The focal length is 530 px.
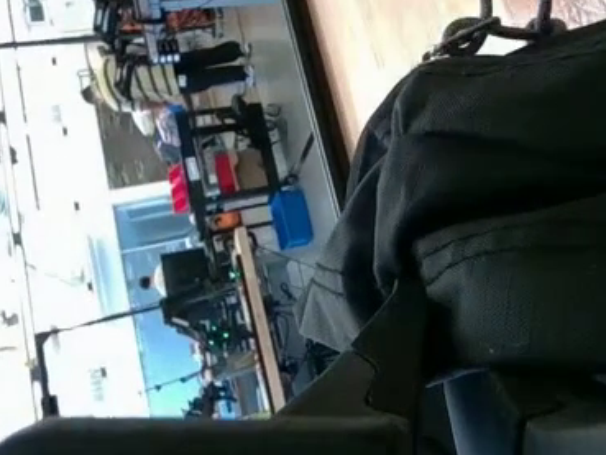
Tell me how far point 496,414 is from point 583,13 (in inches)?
6.61

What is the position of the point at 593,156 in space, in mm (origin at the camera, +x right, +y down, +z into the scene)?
(48, -12, 82)

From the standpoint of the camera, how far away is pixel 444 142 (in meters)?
0.10

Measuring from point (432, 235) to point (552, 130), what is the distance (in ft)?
0.09

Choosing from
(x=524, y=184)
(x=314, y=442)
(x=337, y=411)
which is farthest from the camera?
(x=524, y=184)

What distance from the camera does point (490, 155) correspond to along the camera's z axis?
0.09 metres

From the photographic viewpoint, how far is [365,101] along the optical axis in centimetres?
41.7

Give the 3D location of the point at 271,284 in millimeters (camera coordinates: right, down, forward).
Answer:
(-147, 293, 2812)

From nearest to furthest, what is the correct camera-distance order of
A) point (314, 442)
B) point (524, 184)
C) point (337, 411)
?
1. point (314, 442)
2. point (337, 411)
3. point (524, 184)

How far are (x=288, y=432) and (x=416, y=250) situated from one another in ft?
0.21

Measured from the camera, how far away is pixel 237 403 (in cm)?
291.3

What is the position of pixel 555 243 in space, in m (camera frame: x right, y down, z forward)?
(0.039, 0.003, 0.076)

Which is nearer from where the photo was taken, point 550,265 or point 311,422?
point 311,422

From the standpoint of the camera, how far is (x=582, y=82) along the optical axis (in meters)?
0.09

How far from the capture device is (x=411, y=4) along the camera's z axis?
306 millimetres

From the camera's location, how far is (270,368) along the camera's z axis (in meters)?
2.40

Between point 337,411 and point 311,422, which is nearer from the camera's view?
point 311,422

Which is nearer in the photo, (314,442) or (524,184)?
(314,442)

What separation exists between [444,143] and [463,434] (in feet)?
0.16

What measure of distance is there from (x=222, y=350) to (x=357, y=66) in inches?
98.98

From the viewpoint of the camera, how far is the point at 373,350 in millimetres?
72

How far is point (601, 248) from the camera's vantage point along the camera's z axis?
73mm

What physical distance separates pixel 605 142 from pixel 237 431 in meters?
0.08
